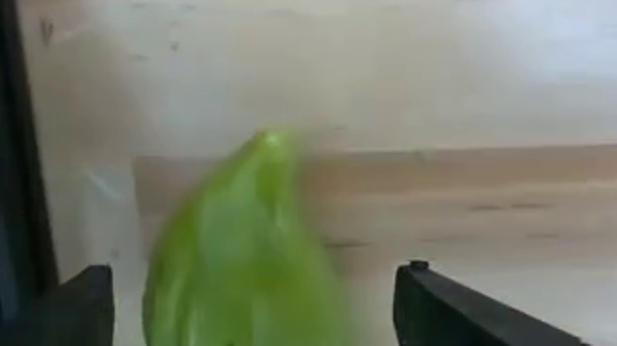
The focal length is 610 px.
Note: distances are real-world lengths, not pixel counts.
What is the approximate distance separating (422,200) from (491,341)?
7.8 cm

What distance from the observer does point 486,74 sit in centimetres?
14.8

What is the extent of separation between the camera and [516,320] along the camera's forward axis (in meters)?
0.09

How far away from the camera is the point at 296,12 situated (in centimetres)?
15.0

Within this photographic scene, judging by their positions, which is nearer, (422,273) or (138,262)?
(422,273)

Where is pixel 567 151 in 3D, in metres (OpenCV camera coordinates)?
(0.057, -0.005, 0.150)

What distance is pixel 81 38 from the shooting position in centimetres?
15.8

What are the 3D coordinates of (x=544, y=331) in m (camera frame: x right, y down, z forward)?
(0.030, 0.020, 0.084)

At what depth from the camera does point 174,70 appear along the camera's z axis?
0.516 ft

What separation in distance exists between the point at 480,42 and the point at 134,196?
97 mm

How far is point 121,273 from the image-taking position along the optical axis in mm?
174

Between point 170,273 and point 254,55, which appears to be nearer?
point 170,273

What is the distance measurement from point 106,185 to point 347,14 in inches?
3.17

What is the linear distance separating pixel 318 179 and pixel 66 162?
73mm

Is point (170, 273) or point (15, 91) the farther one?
point (15, 91)

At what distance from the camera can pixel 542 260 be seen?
0.16 metres

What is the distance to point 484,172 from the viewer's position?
0.15m

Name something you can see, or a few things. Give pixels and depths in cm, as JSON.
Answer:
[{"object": "green cucumber", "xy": [256, 339], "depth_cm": 12.9}]
